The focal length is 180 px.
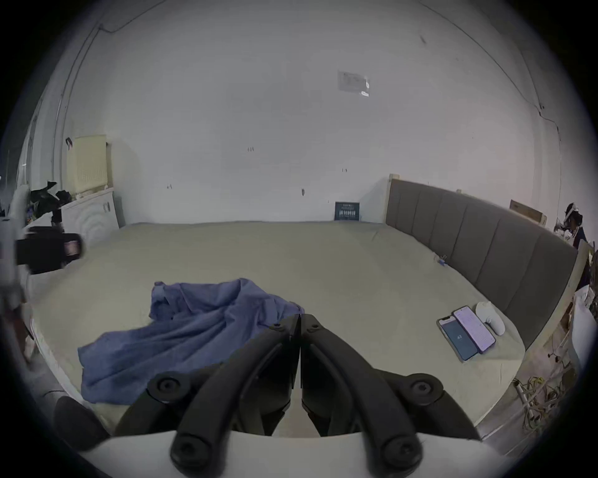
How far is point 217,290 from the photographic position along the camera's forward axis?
0.408 meters

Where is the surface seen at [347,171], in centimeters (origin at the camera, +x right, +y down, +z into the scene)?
(32.0, -45.3, 108.9)

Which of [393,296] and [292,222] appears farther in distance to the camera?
[292,222]

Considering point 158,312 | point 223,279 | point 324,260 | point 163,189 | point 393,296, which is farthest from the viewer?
point 163,189

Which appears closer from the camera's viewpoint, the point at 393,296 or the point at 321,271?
the point at 393,296

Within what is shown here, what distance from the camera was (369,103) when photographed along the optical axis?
907mm

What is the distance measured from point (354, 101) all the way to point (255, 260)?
3.809 feet

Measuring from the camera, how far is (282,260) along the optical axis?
65.6 cm

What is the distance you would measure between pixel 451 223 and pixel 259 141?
111.7 centimetres

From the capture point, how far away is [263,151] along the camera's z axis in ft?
3.325

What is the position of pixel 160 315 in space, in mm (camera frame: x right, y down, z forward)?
(-356, 197, 336)

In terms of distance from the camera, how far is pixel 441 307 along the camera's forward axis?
37.8cm

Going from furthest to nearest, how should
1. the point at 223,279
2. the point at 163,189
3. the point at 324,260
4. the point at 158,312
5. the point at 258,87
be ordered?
the point at 163,189, the point at 258,87, the point at 324,260, the point at 223,279, the point at 158,312

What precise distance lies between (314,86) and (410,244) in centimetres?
110.8

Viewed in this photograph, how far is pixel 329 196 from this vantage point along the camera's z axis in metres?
1.147

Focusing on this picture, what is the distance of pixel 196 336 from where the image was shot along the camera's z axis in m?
0.302

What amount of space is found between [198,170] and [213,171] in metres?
0.117

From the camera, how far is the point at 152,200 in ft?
3.461

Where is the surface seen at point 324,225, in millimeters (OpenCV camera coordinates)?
(156, -83, 1077)

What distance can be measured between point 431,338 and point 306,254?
527 millimetres

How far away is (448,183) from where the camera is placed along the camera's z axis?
1.129 m

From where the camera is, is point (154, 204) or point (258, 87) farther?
point (154, 204)

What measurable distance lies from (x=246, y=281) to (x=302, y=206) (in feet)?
2.708
